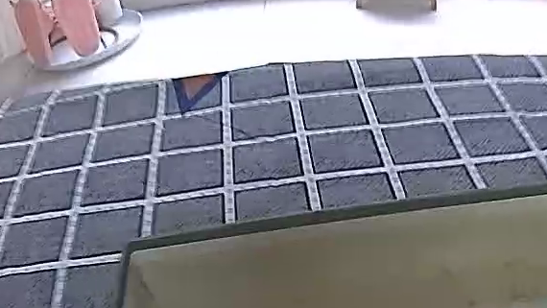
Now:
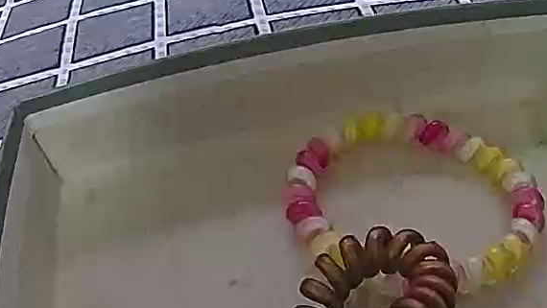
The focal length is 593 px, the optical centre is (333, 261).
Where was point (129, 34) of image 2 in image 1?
[202, 176]
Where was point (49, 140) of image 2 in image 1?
[147, 272]
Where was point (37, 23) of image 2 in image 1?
[124, 153]
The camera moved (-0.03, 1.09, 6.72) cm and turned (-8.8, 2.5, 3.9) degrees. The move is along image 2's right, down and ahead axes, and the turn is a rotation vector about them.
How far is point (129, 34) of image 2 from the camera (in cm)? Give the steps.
Same point in image 1: (202, 176)
Lens distortion: too large to triangulate
Estimated depth ≈ 23.0 cm
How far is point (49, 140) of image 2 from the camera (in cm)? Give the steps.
Same point in image 1: (147, 272)
Lens distortion: too large to triangulate
Estimated depth ≈ 16.4 cm
